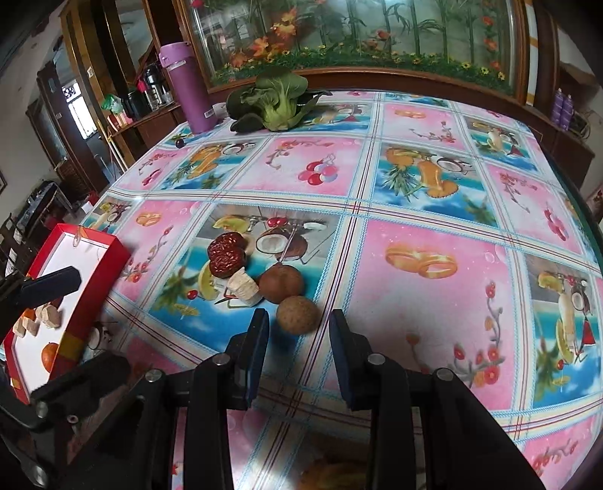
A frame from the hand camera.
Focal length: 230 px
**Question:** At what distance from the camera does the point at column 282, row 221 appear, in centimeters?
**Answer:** 19.0 cm.

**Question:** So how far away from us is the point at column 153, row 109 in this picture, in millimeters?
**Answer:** 1178 mm.

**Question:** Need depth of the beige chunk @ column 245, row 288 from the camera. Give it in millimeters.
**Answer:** 135 mm.

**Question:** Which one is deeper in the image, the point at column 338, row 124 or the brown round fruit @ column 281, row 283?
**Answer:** The point at column 338, row 124.

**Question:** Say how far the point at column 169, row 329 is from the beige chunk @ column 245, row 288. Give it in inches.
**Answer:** 2.9 in.

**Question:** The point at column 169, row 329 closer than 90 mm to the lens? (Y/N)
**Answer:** N.

